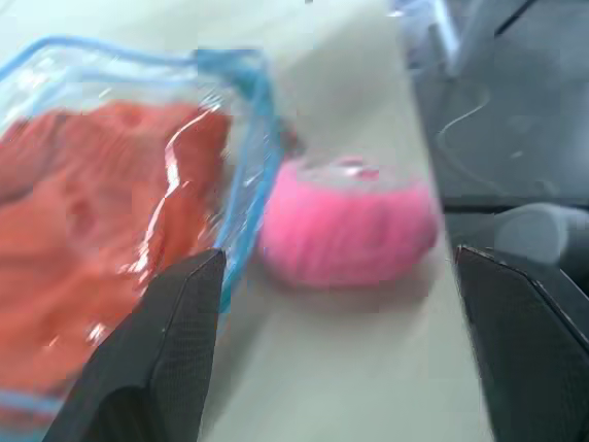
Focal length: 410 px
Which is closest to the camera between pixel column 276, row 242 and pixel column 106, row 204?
pixel column 276, row 242

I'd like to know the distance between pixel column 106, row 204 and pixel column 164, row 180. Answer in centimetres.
3.2

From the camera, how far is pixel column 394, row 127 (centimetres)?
29.0

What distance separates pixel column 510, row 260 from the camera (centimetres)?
8.1

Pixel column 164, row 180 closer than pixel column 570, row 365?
No.

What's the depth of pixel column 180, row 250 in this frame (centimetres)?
20.0

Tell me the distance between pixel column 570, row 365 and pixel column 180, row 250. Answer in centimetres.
17.1

